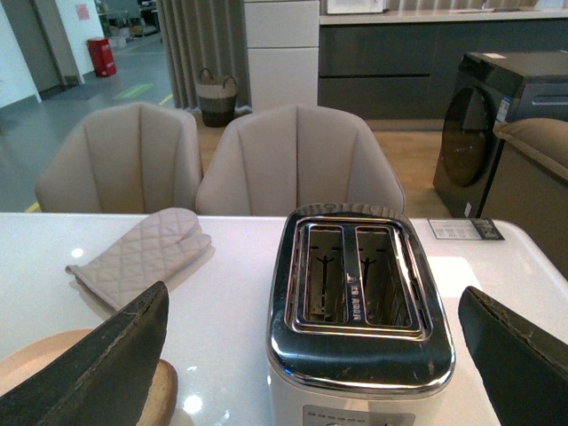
- How far from the camera would you say the surface at 145,129 is? Tell me briefly.
- The distance between the lens and the surface at 145,129 is 96.4 cm.
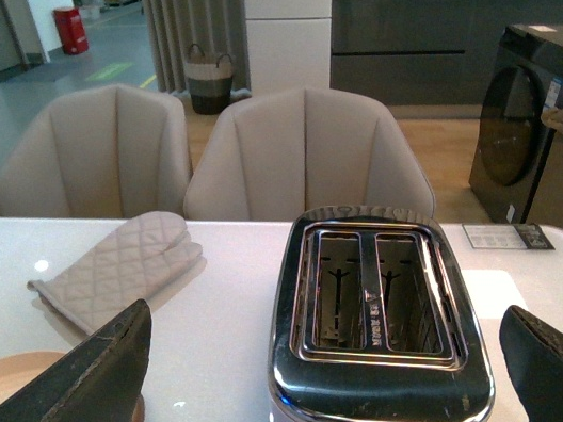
- How far from the camera would you say the surface at 64,403 is? Tell me briefly.
- The distance between the lens and the surface at 64,403 is 6.7 cm.
